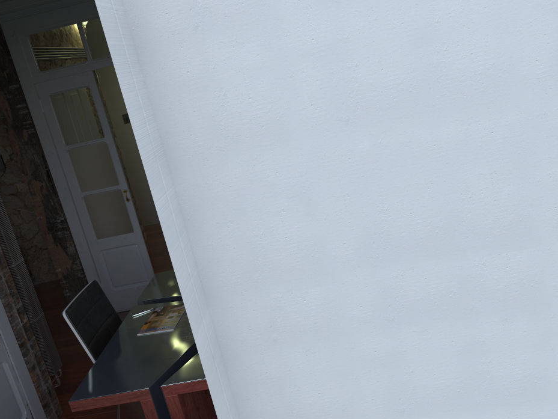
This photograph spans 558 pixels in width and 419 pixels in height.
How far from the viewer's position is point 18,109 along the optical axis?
456 cm

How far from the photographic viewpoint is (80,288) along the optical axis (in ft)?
16.5

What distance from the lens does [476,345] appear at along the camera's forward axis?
1751mm

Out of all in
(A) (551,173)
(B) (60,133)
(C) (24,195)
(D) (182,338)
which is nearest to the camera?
(A) (551,173)

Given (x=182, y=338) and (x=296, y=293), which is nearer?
(x=296, y=293)

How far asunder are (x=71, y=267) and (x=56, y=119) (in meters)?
1.37

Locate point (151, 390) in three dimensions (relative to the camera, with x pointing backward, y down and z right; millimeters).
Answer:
(-2511, 835, -591)

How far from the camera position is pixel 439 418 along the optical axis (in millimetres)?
1841

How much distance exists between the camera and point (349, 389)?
1.83 meters

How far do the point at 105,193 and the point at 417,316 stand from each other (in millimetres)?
3636

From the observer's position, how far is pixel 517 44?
57.6 inches

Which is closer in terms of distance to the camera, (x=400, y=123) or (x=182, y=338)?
(x=400, y=123)

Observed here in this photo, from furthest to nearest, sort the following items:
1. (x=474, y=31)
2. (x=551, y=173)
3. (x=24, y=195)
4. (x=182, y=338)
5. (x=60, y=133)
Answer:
(x=24, y=195)
(x=60, y=133)
(x=182, y=338)
(x=551, y=173)
(x=474, y=31)

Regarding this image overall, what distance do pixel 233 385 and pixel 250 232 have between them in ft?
1.84

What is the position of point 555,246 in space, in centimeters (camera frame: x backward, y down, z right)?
(-163, 11, 86)

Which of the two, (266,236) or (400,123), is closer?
(400,123)

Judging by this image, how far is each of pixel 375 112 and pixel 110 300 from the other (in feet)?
13.5

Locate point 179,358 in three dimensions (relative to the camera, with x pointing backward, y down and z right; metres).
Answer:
(-2.70, 0.74, -0.50)

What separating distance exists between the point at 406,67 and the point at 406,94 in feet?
0.25

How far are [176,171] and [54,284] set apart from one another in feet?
17.3

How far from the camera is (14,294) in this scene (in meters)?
3.39

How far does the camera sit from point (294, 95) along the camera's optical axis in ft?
5.06

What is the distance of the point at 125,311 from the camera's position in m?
5.06
